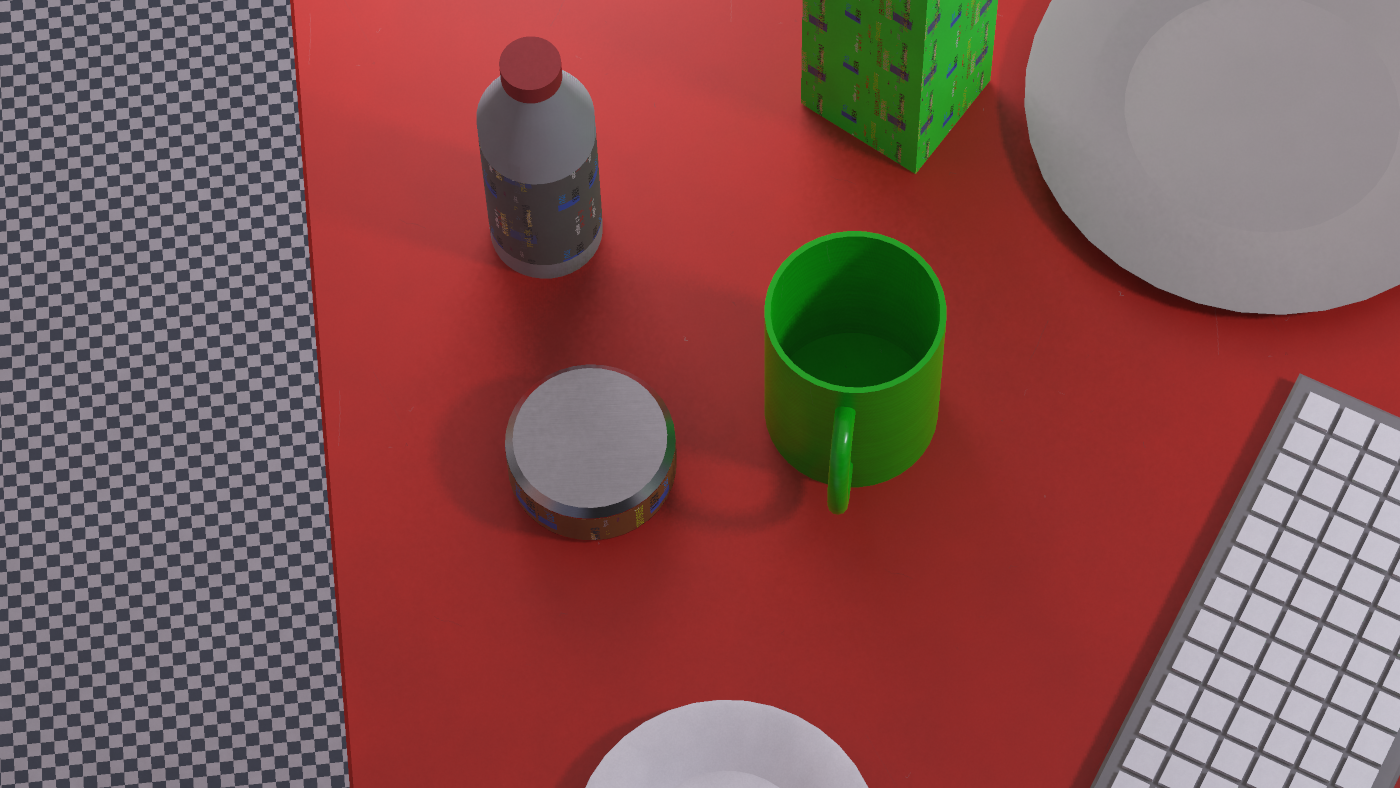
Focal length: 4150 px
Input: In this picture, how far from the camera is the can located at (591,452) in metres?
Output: 2.06 m
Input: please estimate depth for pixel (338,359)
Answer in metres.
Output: 2.12 m
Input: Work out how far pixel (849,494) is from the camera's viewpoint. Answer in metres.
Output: 2.05 m
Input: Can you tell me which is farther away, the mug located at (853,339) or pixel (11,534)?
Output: Pixel (11,534)
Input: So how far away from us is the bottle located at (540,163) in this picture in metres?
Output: 2.03 m
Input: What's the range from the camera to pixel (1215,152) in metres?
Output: 2.16 m
